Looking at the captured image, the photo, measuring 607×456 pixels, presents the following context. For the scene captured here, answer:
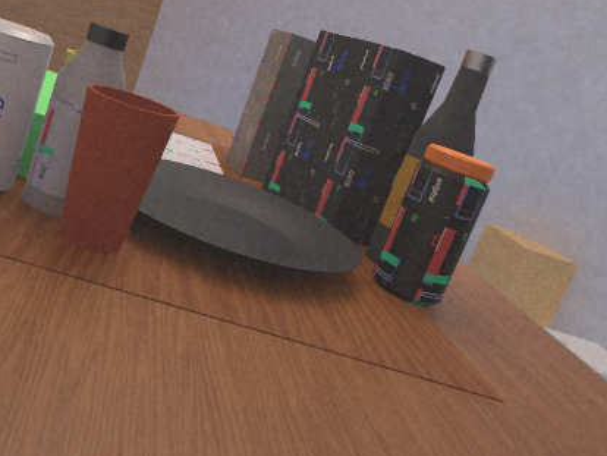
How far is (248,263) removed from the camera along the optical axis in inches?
20.55

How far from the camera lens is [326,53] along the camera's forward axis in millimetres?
765

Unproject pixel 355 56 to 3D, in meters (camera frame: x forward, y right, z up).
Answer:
(0.719, 0.058, 0.191)

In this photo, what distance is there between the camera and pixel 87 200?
41.3 cm

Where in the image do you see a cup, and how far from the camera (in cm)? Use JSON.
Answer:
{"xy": [112, 166], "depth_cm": 40.5}

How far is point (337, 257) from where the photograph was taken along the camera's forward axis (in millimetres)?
589

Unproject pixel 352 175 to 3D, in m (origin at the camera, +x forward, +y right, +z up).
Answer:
(0.695, 0.051, 0.057)

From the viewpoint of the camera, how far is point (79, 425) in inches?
10.30

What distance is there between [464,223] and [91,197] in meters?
0.32

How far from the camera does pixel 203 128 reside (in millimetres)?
1146

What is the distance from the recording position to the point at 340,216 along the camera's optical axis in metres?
0.71

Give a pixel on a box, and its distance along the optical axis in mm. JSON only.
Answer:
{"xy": [351, 131], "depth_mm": 705}

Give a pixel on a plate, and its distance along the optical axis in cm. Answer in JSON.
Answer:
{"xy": [244, 222], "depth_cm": 62.9}

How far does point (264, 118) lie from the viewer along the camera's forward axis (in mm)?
836

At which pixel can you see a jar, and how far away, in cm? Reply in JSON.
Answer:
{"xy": [433, 226], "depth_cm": 57.9}
